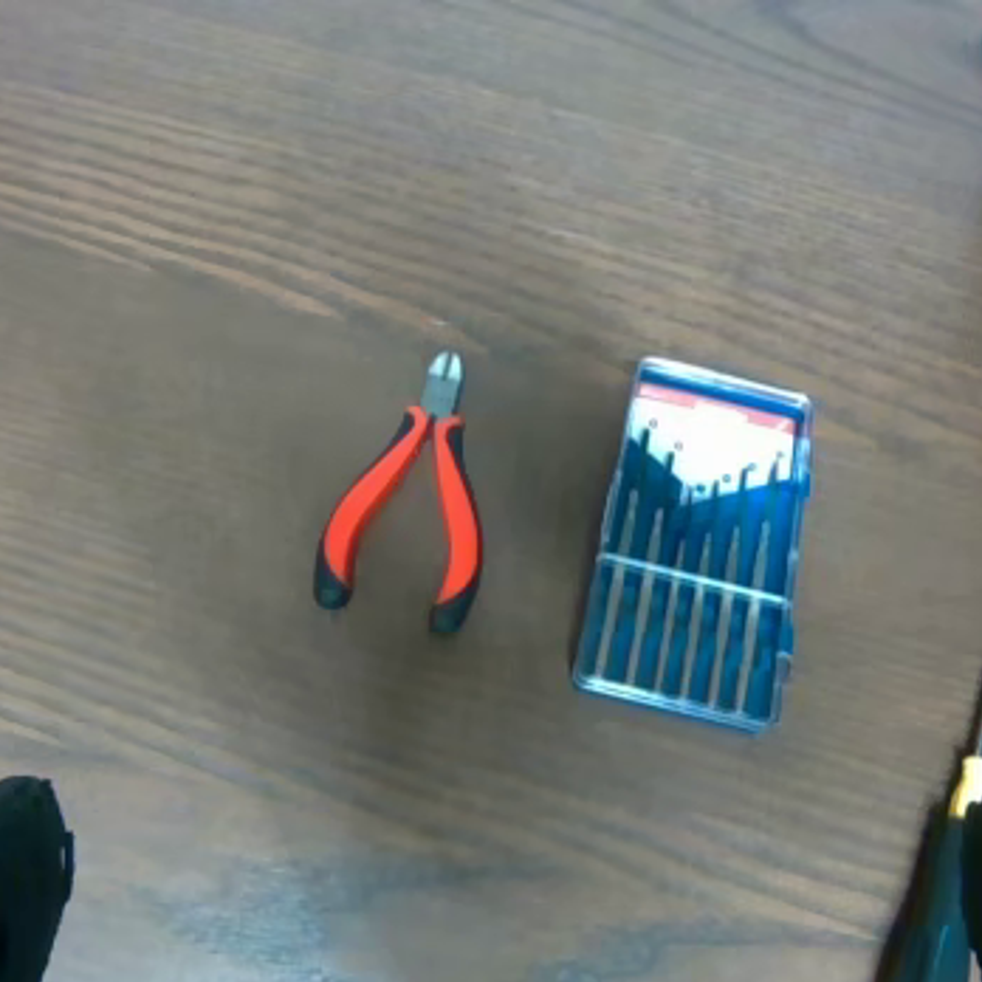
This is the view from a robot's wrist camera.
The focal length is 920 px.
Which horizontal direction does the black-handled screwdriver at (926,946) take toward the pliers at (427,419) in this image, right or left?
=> left
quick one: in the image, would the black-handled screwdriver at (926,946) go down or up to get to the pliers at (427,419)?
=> up
